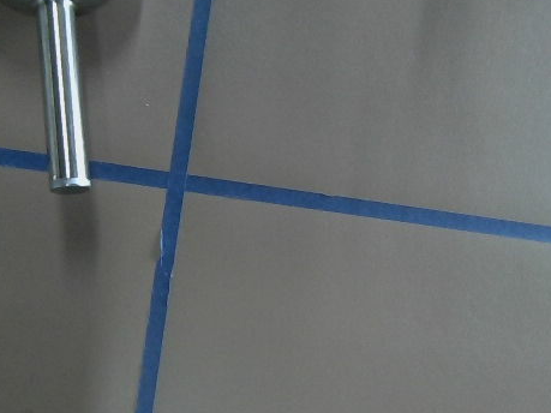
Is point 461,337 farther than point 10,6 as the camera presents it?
Yes

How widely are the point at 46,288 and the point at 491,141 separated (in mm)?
276

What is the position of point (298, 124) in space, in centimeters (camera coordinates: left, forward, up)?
(-1.3, 32.8, 4.8)

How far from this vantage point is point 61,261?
30.4cm

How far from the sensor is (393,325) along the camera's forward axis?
330 mm

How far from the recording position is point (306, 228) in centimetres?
32.5

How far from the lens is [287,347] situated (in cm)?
32.0

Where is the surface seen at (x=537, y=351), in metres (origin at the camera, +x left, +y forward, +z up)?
(-0.160, 0.343, -0.089)

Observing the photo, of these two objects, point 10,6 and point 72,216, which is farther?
point 72,216

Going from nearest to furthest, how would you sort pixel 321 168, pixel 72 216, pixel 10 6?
pixel 10 6, pixel 72 216, pixel 321 168

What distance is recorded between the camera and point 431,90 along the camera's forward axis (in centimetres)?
34.1

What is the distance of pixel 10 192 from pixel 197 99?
4.58 inches

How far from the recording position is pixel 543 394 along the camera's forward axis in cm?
34.2

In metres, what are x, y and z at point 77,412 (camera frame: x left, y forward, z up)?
(0.110, 0.301, -0.114)

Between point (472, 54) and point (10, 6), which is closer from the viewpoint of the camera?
point (10, 6)

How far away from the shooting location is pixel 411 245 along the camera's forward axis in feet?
1.097

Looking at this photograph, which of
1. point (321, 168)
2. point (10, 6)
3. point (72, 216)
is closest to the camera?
point (10, 6)

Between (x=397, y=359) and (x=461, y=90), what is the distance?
0.167 m

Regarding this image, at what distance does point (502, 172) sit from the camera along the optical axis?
346 mm

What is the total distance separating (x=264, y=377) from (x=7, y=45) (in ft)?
0.775

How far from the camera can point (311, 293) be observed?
0.324 meters

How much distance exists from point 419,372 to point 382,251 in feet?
0.248

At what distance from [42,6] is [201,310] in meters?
0.177
